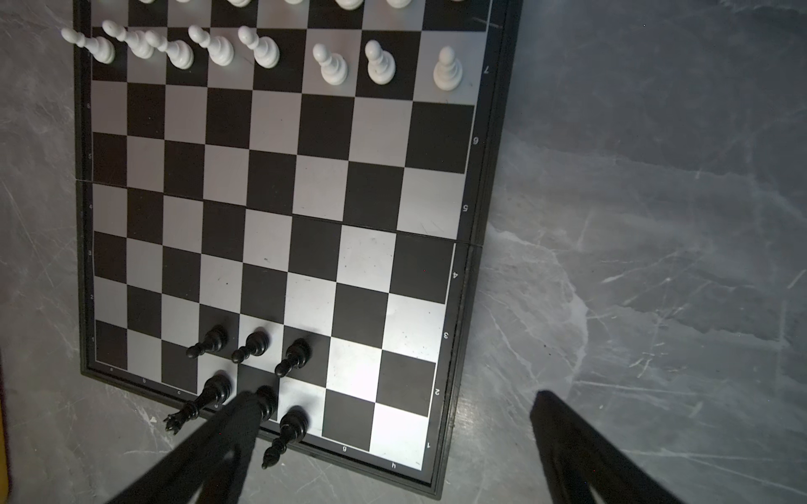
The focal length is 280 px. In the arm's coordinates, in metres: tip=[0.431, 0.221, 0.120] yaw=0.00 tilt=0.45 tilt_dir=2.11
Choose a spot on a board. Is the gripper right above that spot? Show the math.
Board: pixel (279, 183)
Spot straight below the gripper: (423, 318)
Offset right in the image ~ -0.096 m
Offset up in the image ~ 0.079 m
Image right, in the arm's axes = (cos(yaw), sin(yaw)) = (cos(0.00), sin(0.00)) = (1.000, 0.000)
Image up, in the arm's axes = (-sin(yaw), cos(yaw)) = (0.000, 1.000)
Move = offset right * image right + offset up * image up = -0.096 * (1.000, 0.000) + 0.079 * (0.000, 1.000) = (-0.096, 0.079) m
Target = tip + move = (0.431, 0.221) + (-0.096, 0.079) = (0.335, 0.300) m
Length of the move = sqrt((-0.096)**2 + 0.079**2) = 0.124 m
Lined up (within 0.02 m)? 0.124 >= 0.02, so no
